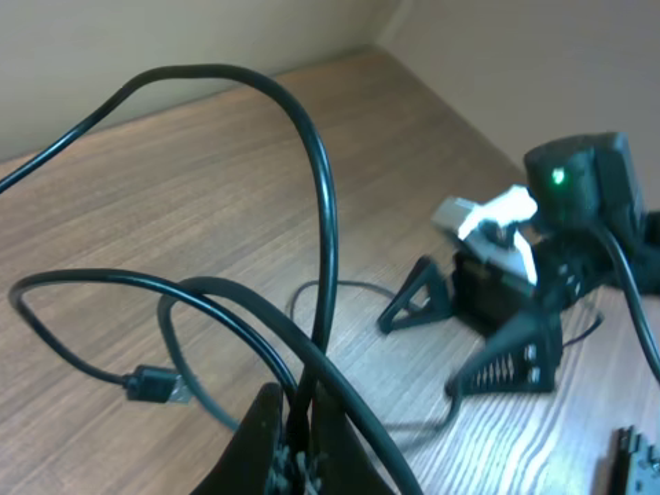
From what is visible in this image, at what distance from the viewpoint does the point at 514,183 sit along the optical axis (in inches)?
34.87

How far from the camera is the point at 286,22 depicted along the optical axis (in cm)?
66.6

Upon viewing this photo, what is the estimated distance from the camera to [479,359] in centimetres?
29.9

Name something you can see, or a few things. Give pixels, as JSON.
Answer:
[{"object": "cables", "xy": [325, 194]}]

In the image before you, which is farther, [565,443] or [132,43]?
[565,443]

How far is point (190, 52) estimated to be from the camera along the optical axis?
1.814ft

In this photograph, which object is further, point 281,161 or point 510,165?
point 510,165

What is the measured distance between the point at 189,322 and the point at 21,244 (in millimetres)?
174

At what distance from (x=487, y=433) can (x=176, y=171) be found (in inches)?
18.89

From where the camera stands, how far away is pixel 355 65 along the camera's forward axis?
867 millimetres

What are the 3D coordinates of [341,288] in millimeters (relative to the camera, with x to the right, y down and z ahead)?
(13, 49, 546)

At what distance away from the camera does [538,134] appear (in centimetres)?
88.3

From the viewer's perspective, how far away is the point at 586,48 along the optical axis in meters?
0.78

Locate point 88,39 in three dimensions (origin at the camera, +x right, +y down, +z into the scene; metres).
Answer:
(-0.240, -0.207, 0.425)

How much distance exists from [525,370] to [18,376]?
38.5cm

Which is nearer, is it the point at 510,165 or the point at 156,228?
the point at 156,228

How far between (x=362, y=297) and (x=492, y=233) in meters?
0.27

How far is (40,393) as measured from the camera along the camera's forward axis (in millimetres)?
344
